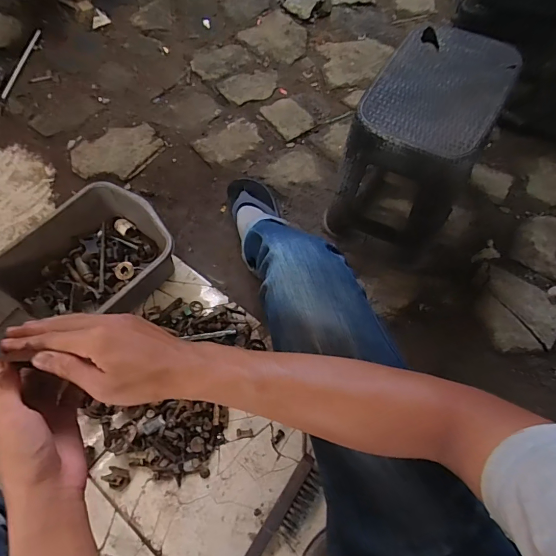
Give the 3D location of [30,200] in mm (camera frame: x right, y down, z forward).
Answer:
(-604, -189, 942)

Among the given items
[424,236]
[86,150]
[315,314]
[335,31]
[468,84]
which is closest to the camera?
[315,314]

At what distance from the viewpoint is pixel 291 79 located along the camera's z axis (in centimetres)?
104.7

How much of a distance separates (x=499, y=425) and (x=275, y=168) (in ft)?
2.52

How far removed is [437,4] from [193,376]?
1.32m

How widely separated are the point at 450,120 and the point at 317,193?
14.42 inches

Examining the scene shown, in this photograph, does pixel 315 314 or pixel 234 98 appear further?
pixel 234 98

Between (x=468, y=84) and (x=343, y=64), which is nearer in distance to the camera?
(x=468, y=84)

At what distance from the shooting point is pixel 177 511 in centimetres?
64.9

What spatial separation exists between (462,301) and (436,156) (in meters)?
0.34

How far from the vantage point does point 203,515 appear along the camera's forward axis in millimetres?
644

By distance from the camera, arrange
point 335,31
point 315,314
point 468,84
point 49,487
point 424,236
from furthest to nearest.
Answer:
point 335,31
point 424,236
point 468,84
point 315,314
point 49,487

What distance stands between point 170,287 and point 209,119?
1.569 ft

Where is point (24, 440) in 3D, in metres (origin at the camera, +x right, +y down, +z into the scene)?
(-0.186, 0.119, 0.284)

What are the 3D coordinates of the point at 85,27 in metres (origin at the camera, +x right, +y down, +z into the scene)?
(-0.568, -0.738, 1.139)

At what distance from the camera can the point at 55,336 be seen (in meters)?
0.32

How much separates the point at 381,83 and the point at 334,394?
51.0 cm

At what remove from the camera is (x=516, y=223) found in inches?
33.05

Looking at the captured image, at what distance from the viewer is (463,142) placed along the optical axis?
1.814 ft

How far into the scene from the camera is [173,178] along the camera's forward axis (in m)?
0.95

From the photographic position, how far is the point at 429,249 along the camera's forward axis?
0.77 meters

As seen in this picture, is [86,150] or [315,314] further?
[86,150]

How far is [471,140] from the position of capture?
1.807 ft
